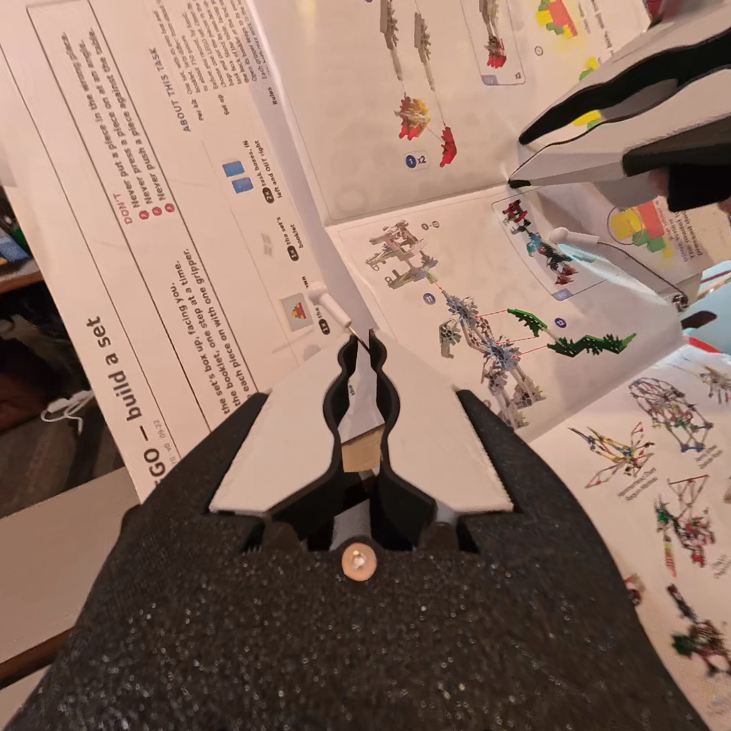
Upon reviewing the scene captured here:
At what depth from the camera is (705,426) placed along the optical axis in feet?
0.548

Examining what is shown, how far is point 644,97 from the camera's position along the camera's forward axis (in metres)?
0.168

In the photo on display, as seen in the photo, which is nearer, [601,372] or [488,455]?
[488,455]

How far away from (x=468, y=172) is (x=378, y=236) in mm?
77

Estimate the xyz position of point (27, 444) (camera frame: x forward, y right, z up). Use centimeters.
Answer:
(145.5, -160.5, -37.5)

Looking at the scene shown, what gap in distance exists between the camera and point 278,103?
17.5 cm

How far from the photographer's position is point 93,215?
15.4 cm

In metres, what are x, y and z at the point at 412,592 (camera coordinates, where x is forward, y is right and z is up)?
(0.047, 0.007, -0.035)

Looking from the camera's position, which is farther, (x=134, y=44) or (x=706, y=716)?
(x=134, y=44)

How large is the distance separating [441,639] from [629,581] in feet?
0.550

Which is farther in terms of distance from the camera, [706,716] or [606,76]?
[606,76]

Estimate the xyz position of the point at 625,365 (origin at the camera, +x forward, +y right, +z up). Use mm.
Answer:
(182, 155, 0)

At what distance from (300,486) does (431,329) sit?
0.401ft

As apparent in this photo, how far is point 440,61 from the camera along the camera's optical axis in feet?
0.628

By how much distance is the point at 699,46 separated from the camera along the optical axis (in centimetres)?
13.8

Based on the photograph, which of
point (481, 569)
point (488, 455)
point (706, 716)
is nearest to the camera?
point (481, 569)

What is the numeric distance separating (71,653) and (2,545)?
487 millimetres

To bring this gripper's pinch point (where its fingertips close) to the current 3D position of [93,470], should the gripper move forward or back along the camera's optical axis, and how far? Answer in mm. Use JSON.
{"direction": "forward", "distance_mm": 1147}

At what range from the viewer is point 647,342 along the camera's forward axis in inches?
7.41

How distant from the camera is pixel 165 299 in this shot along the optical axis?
6.21 inches

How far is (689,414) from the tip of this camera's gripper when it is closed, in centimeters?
18.5

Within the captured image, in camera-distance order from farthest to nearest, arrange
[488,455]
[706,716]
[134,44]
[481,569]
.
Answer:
[134,44], [706,716], [488,455], [481,569]

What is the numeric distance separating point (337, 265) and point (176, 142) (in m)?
0.105

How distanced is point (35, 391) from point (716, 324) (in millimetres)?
2399

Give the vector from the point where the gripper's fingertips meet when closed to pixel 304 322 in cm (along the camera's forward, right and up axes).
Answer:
(1.9, -3.4, 0.9)

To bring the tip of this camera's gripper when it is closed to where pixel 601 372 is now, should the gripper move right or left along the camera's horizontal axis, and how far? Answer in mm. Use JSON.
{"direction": "right", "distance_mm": 137}

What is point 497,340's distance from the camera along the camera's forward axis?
0.566ft
